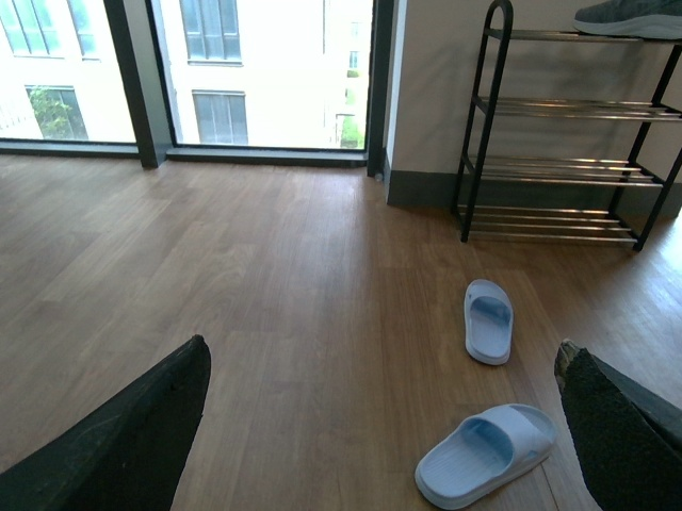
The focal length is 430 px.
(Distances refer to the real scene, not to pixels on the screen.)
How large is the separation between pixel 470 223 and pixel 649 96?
0.538 meters

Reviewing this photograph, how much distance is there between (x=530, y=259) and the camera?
41.99 inches

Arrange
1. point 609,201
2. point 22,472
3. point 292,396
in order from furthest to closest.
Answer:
1. point 609,201
2. point 292,396
3. point 22,472

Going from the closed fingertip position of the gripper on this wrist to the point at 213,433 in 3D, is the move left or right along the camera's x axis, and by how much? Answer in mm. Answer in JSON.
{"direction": "left", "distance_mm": 201}

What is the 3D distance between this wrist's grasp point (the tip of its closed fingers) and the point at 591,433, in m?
0.047

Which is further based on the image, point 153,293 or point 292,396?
point 153,293

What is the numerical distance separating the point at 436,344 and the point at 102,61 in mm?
1696

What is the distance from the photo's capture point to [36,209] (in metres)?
1.299

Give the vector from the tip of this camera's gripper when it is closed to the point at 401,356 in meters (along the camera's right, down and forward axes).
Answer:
(0.102, 0.153, 0.680)

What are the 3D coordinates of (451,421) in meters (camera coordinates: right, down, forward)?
(0.174, 0.252, 0.669)

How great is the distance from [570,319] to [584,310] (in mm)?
52

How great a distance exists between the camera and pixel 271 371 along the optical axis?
747 millimetres

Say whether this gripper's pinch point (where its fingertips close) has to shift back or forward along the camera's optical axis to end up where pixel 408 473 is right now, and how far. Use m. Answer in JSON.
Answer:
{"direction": "forward", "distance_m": 0.497}

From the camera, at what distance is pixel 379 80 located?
139.1 cm

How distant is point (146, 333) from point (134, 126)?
107.3 cm

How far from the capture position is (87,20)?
62.50 inches

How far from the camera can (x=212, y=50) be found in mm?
1635

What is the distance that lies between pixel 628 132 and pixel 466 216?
1.713ft

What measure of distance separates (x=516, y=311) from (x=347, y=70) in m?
1.158

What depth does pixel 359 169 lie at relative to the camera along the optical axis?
63.78 inches

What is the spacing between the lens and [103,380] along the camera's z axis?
0.726 meters

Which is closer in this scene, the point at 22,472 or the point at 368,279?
the point at 22,472

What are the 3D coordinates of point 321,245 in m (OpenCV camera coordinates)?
(-0.051, -0.042, 1.125)

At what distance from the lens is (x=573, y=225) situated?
4.058 feet

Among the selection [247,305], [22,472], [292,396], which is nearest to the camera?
[22,472]

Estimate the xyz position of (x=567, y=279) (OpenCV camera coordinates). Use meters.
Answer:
(0.533, 0.042, 0.995)

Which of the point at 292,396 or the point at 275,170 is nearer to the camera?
the point at 292,396
